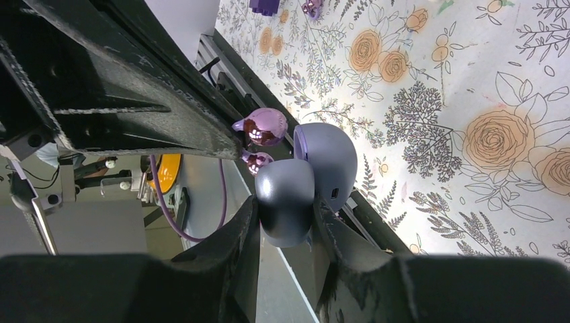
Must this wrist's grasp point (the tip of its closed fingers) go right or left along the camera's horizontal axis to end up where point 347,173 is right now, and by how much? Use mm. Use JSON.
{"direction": "right", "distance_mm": 29}

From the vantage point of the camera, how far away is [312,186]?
0.409 ft

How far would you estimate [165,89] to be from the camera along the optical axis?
0.116 metres

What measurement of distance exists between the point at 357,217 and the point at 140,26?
0.252 m

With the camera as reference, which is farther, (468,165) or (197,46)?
(197,46)

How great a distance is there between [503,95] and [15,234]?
9.163ft

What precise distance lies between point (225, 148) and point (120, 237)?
2.689m

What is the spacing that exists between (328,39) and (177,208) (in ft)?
2.615

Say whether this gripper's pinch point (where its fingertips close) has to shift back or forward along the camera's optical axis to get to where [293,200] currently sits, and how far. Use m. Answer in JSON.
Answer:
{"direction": "back", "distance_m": 0.028}

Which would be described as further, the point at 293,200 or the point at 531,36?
the point at 531,36

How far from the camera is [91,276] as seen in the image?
3.2cm

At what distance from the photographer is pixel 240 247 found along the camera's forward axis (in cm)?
8.1

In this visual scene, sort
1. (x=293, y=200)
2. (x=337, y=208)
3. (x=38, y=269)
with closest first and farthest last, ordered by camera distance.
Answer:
(x=38, y=269)
(x=293, y=200)
(x=337, y=208)

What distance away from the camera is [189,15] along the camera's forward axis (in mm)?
699

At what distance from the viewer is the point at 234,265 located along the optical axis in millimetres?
69

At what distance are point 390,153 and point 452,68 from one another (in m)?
0.082

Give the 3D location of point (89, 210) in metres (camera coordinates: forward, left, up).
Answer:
(2.321, 1.597, -0.366)

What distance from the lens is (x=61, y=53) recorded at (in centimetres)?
11.9

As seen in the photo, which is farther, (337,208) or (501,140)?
(501,140)

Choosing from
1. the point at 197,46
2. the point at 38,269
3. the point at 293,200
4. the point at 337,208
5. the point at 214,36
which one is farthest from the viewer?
the point at 197,46

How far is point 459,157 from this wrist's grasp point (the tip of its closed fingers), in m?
0.141

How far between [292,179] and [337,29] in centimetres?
25.4

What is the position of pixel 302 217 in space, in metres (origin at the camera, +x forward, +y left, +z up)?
(0.127, -0.007, -0.023)

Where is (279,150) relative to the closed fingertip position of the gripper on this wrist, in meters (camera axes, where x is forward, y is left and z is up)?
(0.267, 0.011, 0.039)

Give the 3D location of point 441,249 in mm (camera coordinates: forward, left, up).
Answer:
(220, -118, -65)

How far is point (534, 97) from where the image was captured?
0.566 ft

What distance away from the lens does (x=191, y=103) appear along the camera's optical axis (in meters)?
0.120
